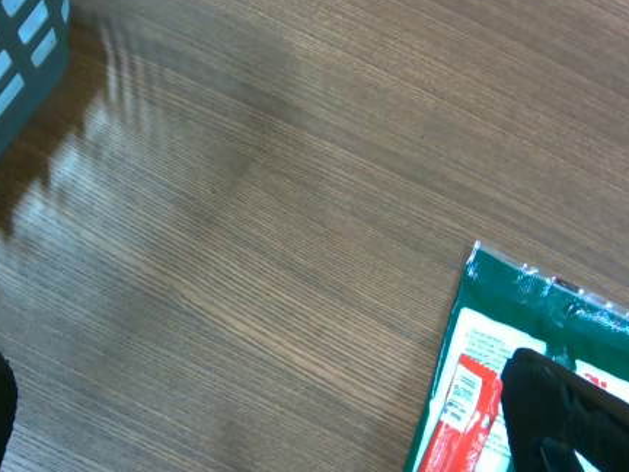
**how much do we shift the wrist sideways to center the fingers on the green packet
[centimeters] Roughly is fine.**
Right 16 centimeters

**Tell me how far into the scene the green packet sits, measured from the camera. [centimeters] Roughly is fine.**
29 centimeters

